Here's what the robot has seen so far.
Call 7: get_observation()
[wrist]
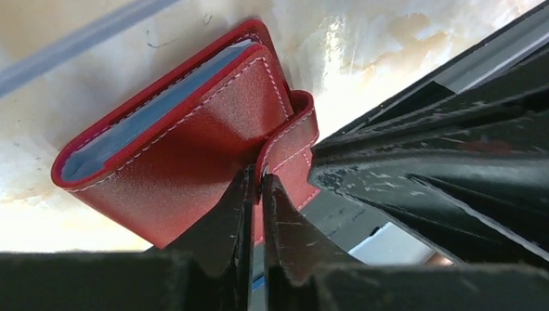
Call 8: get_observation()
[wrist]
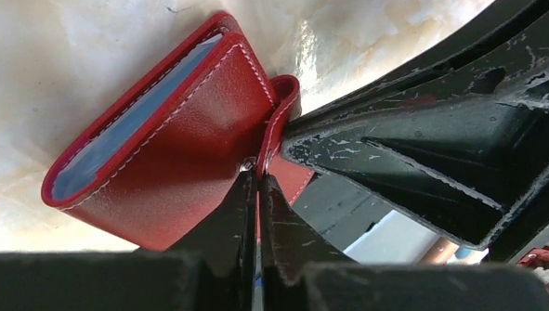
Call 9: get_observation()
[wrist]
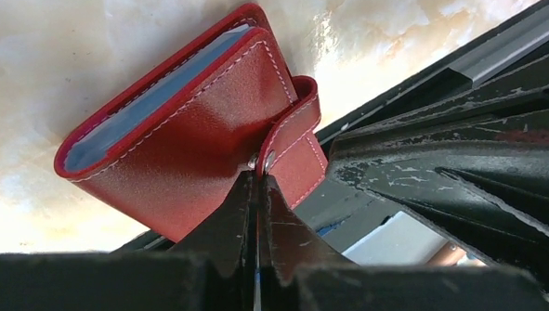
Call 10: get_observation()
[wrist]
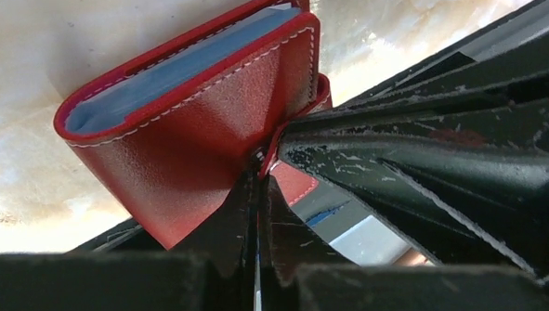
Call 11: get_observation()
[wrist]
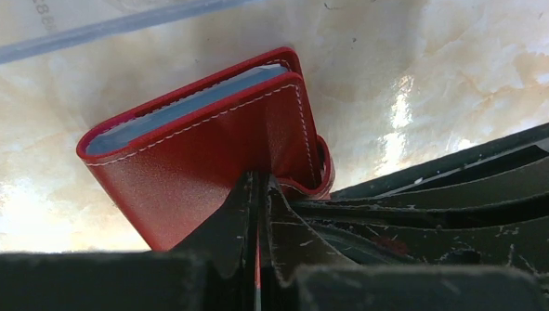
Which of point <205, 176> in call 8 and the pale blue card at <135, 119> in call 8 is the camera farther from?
point <205, 176> in call 8
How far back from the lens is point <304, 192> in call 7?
18.4 centimeters
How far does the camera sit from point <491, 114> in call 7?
11.4 centimeters
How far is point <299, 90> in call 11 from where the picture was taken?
12.8 centimeters
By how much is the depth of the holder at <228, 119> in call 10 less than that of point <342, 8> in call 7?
3.2 centimeters
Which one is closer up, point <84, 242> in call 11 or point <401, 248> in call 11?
point <401, 248> in call 11
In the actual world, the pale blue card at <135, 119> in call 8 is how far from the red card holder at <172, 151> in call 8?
1.5 centimeters
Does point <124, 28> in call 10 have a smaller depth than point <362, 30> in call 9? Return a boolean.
true
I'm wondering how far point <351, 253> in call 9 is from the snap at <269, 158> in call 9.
21.6 centimeters
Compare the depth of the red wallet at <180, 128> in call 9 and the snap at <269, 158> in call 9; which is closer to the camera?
the red wallet
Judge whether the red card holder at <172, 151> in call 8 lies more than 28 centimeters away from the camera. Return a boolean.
false
